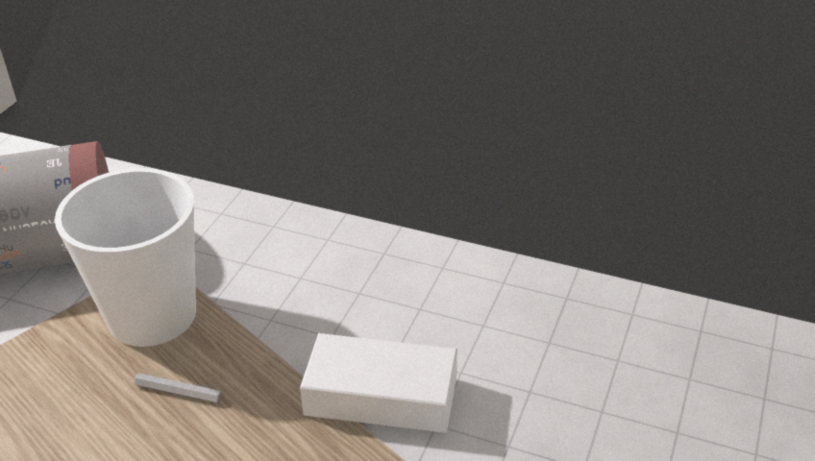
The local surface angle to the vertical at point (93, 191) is 8°.
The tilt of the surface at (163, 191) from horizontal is 82°.
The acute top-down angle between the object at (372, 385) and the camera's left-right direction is 10°.
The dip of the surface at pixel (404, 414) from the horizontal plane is 90°.
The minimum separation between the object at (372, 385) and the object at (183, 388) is 4.5 centimetres.
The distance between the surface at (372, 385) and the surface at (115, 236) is 17.5 centimetres.
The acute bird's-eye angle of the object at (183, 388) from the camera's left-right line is 16°.
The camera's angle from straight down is 51°.
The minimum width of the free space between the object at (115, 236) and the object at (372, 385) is 7.8 centimetres.
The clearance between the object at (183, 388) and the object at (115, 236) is 2.3 centimetres.
